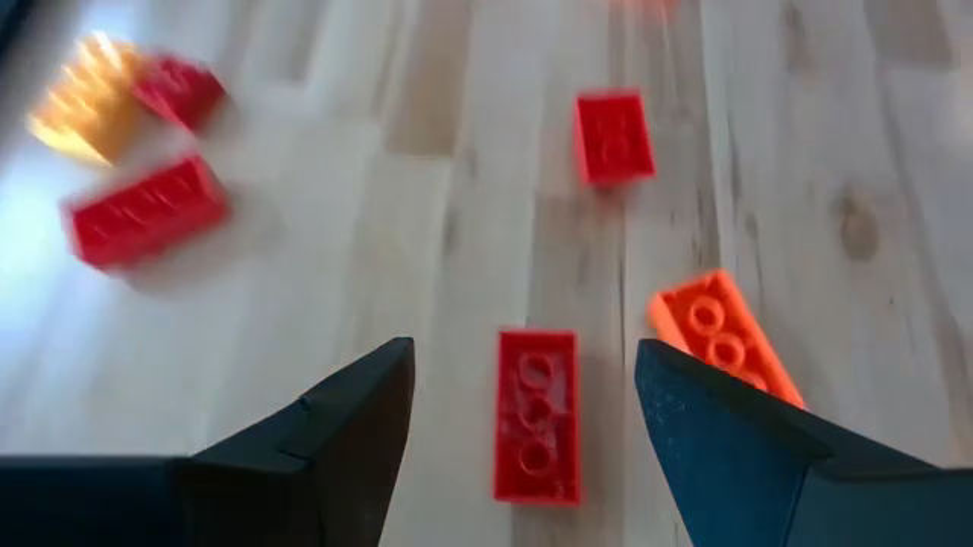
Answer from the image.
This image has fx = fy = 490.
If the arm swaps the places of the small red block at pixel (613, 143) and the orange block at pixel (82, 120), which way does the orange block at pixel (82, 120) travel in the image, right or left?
Right
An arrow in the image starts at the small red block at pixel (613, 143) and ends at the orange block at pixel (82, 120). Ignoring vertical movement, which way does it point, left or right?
Left
